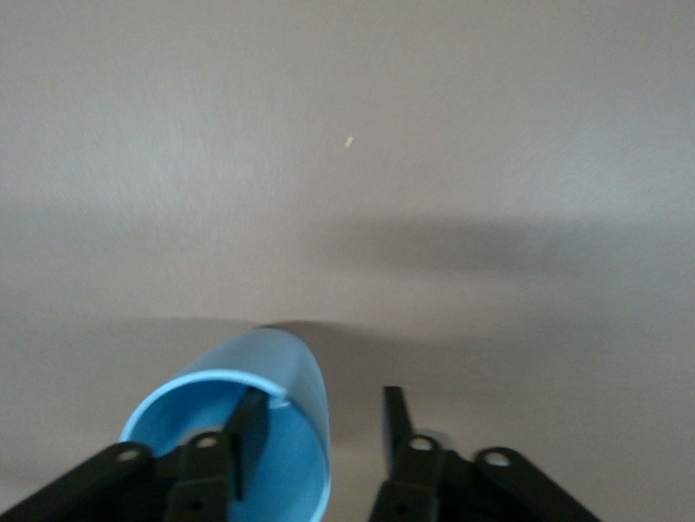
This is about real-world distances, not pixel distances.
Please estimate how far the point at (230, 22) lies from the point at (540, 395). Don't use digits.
twenty-eight centimetres
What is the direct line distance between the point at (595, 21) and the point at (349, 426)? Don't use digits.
twenty-seven centimetres
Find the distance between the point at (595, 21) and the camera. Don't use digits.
twenty-three centimetres
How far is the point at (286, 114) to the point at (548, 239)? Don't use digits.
seventeen centimetres
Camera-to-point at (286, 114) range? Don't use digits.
twenty-four centimetres
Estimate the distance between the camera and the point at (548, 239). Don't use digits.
twenty-five centimetres
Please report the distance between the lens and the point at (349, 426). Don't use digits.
twenty-six centimetres
